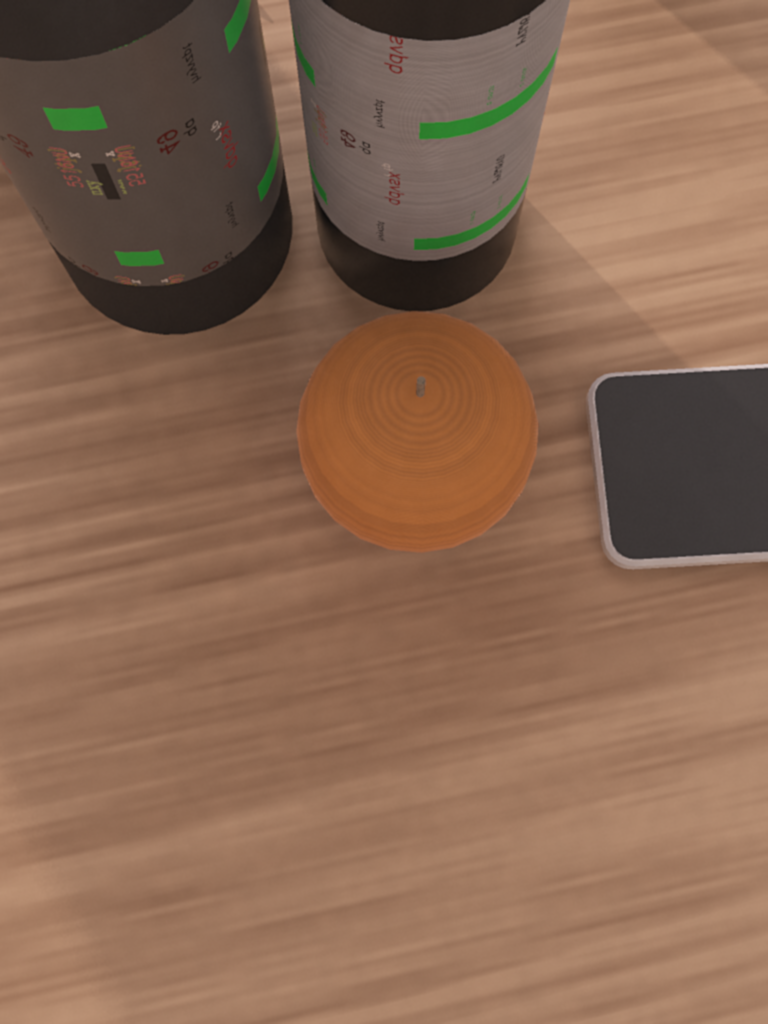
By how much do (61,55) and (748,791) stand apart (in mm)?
298

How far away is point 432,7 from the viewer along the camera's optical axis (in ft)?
0.821

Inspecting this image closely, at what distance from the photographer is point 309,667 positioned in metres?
0.373

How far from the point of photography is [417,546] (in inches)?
13.52

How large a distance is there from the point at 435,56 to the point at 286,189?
13.4cm

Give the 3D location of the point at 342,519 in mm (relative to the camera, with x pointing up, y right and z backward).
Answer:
(-2, -13, -344)

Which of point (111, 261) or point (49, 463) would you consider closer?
point (111, 261)

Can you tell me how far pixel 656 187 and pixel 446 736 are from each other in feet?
0.729

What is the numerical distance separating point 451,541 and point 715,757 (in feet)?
0.385

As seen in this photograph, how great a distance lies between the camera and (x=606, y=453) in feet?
1.259

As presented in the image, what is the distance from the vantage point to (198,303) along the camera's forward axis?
0.384m

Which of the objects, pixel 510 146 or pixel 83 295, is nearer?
pixel 510 146

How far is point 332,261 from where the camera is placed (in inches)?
15.91

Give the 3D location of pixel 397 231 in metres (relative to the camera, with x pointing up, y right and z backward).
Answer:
(0.090, 0.004, -0.351)

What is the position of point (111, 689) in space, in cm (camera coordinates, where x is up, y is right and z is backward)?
(-6.0, -9.2, -37.2)

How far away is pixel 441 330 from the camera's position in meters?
0.334

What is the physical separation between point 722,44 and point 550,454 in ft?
0.611

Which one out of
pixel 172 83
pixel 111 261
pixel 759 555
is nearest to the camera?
pixel 172 83

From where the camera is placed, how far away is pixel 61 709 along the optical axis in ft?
1.214

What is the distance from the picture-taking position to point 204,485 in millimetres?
390

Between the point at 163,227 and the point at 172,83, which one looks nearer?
the point at 172,83

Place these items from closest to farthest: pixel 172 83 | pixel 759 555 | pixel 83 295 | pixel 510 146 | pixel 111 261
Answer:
pixel 172 83, pixel 510 146, pixel 111 261, pixel 759 555, pixel 83 295

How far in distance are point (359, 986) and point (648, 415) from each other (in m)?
0.214
